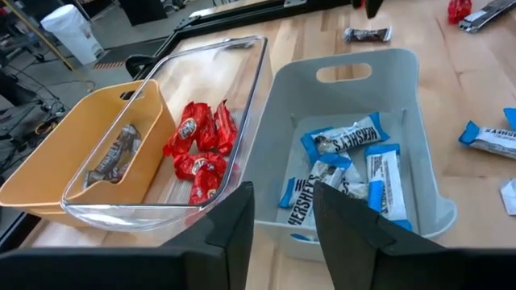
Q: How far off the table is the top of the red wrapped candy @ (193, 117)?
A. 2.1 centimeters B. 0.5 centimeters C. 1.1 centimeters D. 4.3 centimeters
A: D
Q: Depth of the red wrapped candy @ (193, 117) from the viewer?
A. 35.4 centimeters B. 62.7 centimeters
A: A
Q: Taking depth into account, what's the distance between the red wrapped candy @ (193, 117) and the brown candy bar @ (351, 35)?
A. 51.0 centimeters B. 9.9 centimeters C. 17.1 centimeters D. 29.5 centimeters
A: D
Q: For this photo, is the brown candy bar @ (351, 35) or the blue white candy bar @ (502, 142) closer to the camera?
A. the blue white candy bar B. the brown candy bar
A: A
